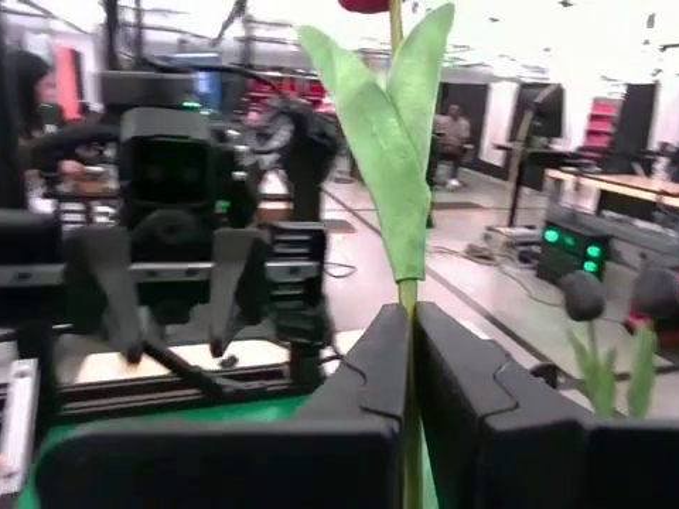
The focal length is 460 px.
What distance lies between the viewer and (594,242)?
10.509ft

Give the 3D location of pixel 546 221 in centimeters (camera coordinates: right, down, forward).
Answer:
(164.2, -26.3, 356.3)

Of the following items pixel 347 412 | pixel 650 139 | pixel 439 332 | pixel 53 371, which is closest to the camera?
pixel 347 412

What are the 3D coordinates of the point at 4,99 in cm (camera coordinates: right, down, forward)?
(-36.2, -16.8, 50.4)

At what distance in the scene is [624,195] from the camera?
3.371 metres

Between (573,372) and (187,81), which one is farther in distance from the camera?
(573,372)

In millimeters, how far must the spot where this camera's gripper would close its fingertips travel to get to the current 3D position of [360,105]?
63

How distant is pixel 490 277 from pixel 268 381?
122.73 inches

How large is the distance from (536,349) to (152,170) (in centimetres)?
264.3

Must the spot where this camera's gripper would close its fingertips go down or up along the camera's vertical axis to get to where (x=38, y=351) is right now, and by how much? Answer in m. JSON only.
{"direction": "down", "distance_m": 0.106}

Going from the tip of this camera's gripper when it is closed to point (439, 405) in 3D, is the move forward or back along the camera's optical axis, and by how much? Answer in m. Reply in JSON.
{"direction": "back", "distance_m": 0.031}

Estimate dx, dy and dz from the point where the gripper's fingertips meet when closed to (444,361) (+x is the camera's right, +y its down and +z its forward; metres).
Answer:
(0.003, 0.000, -0.034)

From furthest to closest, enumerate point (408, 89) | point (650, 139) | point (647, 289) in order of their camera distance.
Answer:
point (650, 139)
point (647, 289)
point (408, 89)

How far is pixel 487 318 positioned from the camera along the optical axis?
9.469 ft

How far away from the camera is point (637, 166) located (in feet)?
11.507

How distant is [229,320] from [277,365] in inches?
22.54

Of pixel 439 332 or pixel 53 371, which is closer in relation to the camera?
pixel 439 332

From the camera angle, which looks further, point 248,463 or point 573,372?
point 573,372

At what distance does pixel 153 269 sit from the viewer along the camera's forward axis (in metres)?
0.246

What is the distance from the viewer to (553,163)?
12.634 ft

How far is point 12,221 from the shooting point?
0.226m

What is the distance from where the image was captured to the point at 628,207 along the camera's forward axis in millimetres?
3365

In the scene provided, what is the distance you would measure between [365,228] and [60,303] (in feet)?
14.252

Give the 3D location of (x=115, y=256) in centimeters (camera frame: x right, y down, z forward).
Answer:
(-10.9, 0.1, 22.6)

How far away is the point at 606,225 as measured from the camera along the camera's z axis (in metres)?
3.270

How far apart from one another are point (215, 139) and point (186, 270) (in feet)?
0.248

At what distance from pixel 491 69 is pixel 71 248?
5395mm
